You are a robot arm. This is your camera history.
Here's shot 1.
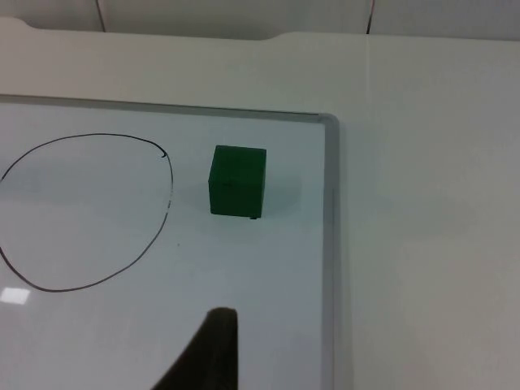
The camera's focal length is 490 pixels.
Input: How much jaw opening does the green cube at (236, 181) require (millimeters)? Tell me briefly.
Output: roughly 50 millimetres
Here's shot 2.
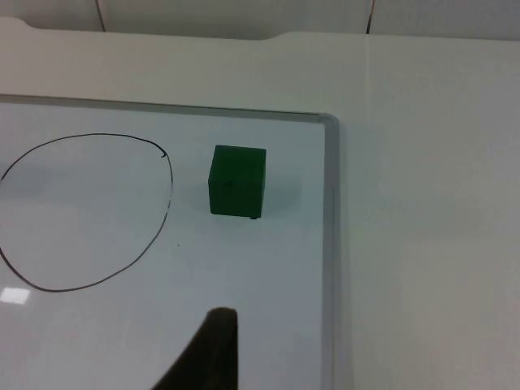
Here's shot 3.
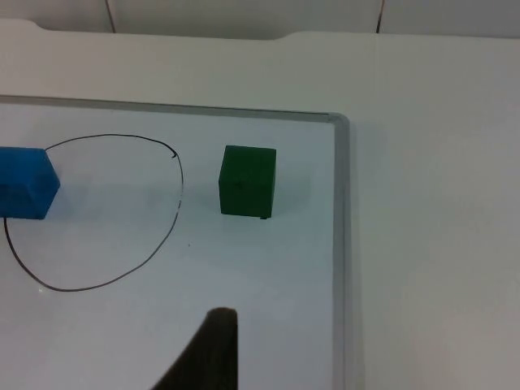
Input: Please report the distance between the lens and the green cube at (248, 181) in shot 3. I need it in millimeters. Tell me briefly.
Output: Around 449 millimetres.
